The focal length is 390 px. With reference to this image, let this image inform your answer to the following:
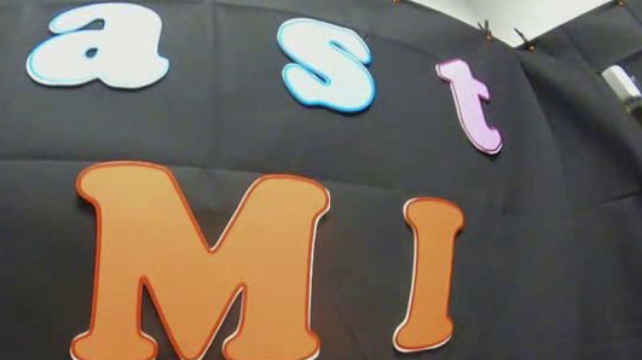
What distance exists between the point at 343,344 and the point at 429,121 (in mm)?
461

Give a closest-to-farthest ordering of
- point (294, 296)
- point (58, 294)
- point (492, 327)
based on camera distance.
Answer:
point (58, 294) → point (294, 296) → point (492, 327)

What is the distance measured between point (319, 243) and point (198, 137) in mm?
233

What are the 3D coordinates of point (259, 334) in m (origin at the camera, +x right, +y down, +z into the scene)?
(-0.073, 0.227, 0.465)

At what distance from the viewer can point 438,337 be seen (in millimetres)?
581

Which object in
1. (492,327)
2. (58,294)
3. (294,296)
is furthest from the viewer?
(492,327)

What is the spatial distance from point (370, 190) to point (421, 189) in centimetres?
10.0

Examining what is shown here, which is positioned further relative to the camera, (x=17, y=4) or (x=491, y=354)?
(x=491, y=354)

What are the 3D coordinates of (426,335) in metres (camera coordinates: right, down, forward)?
(0.187, 0.264, 0.571)

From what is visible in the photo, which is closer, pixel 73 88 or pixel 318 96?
pixel 73 88

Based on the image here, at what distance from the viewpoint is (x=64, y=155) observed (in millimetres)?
416

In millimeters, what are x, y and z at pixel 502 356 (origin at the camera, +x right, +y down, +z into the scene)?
(402, 354, 655)

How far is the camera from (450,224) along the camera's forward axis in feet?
2.093

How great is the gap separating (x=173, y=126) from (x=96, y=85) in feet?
0.436

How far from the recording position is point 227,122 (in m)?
0.527

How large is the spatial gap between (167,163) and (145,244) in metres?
0.123

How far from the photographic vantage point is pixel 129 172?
44.2cm

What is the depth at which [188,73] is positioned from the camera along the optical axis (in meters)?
0.528

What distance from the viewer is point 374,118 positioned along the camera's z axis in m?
0.649

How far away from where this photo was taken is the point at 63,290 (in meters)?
0.374

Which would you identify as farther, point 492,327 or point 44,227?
point 492,327

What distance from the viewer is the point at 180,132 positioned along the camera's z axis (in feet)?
1.616

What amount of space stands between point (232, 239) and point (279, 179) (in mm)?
116
